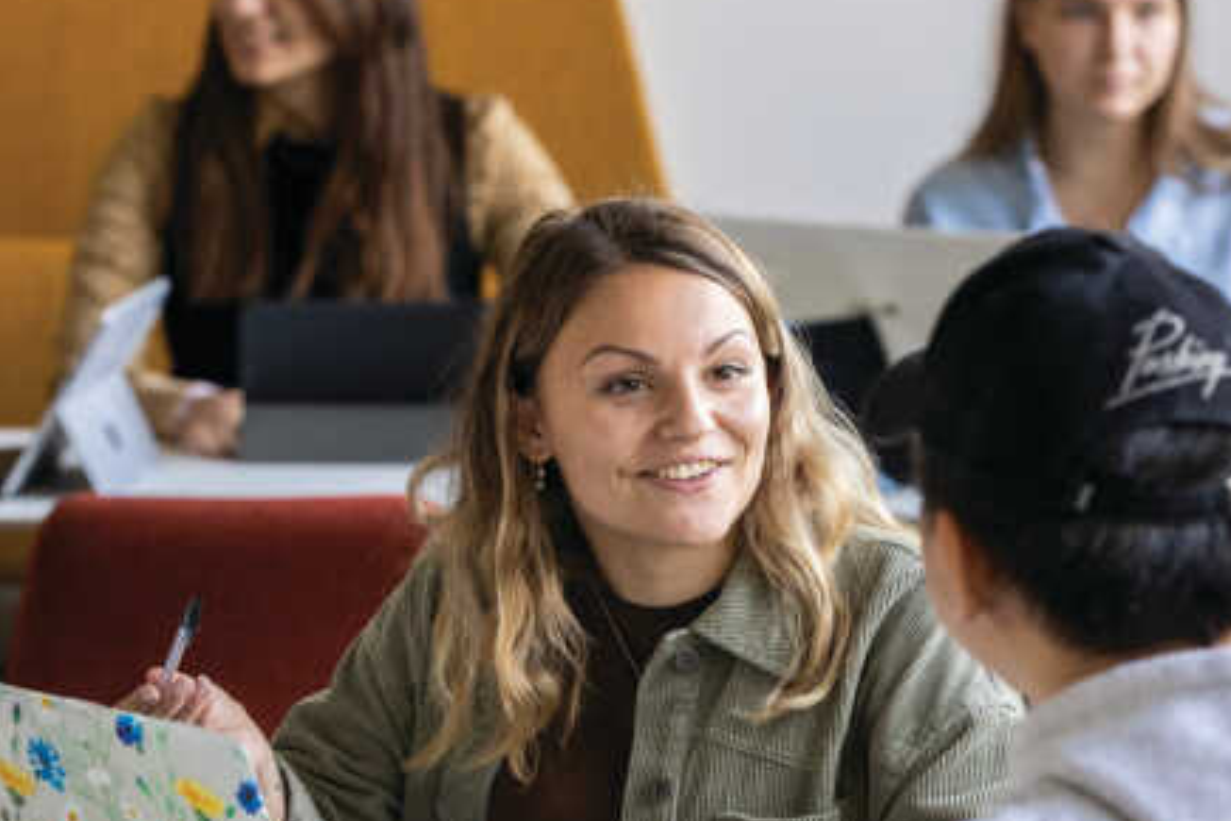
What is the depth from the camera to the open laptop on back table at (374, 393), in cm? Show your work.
Opposite edges: (237, 381), (466, 384)
Physical span across the view ~ 23.3 cm
Span in pixels = sqrt((466 - 237)**2 + (384 - 381)**2) = 229 px
Focal length ~ 4960 px
Distance from the camera = focal length * physical span / span in pixels = 4960 * 23.3 / 229 = 504.7 cm
